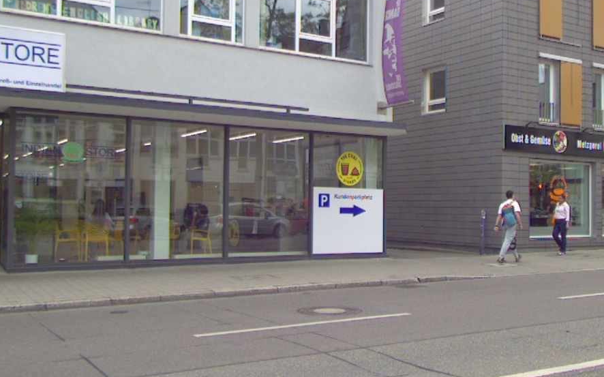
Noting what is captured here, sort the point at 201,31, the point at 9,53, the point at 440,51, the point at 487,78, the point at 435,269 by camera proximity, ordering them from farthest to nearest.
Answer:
1. the point at 440,51
2. the point at 487,78
3. the point at 201,31
4. the point at 435,269
5. the point at 9,53

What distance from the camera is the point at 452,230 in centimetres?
2011

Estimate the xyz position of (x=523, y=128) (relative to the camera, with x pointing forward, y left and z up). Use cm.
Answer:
(1907, -625, 164)

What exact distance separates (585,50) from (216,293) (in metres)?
15.6

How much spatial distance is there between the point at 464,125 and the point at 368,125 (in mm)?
4861

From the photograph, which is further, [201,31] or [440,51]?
[440,51]

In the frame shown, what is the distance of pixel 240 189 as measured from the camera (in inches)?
764

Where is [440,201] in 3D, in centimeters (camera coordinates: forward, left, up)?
(2057, -421, -37)

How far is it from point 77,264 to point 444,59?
12594mm

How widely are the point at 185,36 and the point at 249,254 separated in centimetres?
474

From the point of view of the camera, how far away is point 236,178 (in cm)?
1933

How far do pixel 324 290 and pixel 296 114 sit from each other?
4.87 metres

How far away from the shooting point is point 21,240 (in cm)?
1299

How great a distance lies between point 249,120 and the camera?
49.3 feet

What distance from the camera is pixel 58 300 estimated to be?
9352mm

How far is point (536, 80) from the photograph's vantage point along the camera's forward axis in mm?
21779

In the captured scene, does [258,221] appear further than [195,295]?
Yes

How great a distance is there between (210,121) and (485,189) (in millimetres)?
8097

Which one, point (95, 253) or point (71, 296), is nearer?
point (71, 296)

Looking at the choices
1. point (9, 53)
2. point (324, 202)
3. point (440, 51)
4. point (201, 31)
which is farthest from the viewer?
point (440, 51)

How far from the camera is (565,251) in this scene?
17.8 metres

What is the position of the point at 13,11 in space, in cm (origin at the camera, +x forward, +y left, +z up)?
(1228, 532, 314)

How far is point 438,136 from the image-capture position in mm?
20627
